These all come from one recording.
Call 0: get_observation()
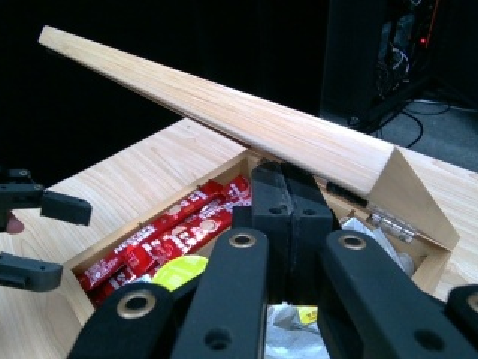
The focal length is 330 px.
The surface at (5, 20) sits 764 mm from the camera.
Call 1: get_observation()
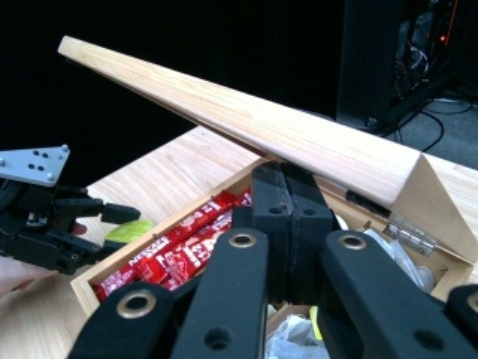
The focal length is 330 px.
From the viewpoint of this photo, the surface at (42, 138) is 903 mm away.
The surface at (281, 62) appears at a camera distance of 1366 mm.
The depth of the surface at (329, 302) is 75 mm.
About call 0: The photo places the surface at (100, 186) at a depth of 489 mm.
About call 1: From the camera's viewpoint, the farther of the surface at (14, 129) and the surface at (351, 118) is the surface at (351, 118).
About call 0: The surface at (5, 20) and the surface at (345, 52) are 1291 mm apart.
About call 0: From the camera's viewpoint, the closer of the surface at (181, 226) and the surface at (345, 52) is the surface at (181, 226).
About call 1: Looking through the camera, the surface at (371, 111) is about 1584 mm away.
